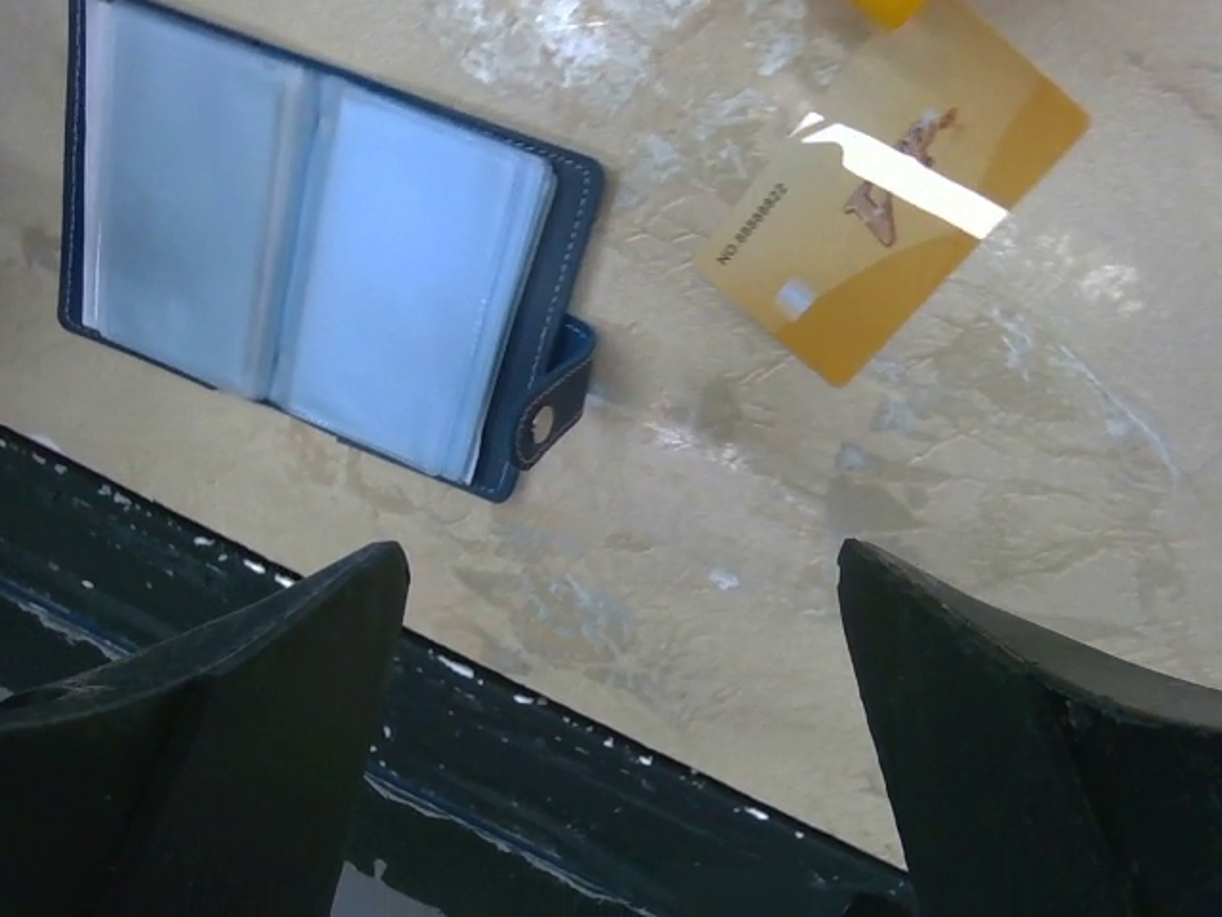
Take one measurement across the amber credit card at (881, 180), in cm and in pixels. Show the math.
Physical size ≈ 5.3 cm
Endpoints: (810, 113), (963, 258)
Size in pixels = √((963 − 810)² + (258 − 113)²) = 211 px
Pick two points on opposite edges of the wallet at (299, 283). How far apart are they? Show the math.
Physical size ≈ 9.9 cm
Endpoints: (258, 401), (371, 82)
Size in pixels = √((371 − 258)² + (401 − 82)²) = 338 px
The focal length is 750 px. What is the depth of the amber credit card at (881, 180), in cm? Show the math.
Distance from the camera = focal length × physical size / size in pixels = 750 × 5.3 / 211 = 18.8 cm
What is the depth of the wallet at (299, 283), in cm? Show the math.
Distance from the camera = focal length × physical size / size in pixels = 750 × 9.9 / 338 = 22.0 cm
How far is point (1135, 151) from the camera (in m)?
0.174
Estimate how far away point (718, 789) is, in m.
0.258
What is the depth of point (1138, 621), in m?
0.211
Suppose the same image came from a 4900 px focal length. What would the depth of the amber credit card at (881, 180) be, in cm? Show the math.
Distance from the camera = focal length × physical size / size in pixels = 4900 × 5.3 / 211 = 123.1 cm
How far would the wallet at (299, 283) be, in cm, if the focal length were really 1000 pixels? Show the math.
Distance from the camera = focal length × physical size / size in pixels = 1000 × 9.9 / 338 = 29.3 cm
